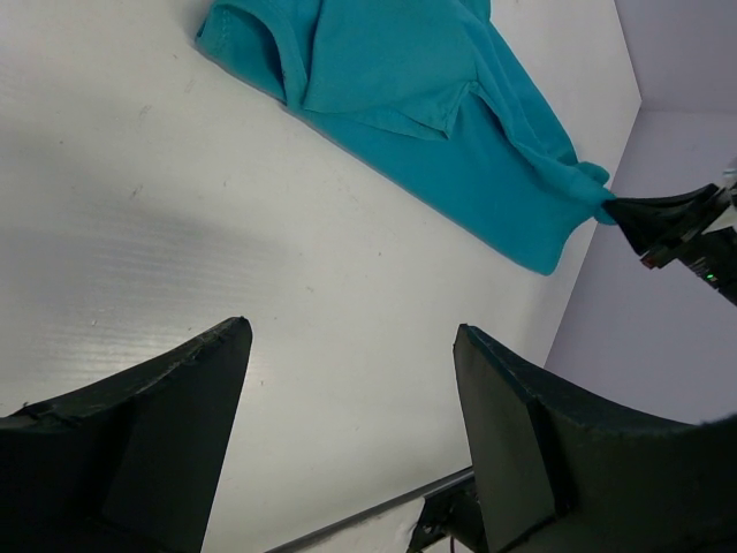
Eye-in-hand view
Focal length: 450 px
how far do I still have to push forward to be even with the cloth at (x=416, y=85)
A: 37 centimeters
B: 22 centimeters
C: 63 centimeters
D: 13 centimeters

B

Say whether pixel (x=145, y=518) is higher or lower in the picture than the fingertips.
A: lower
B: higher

A

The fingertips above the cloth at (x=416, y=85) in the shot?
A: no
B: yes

A

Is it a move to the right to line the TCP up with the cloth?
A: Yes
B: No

A

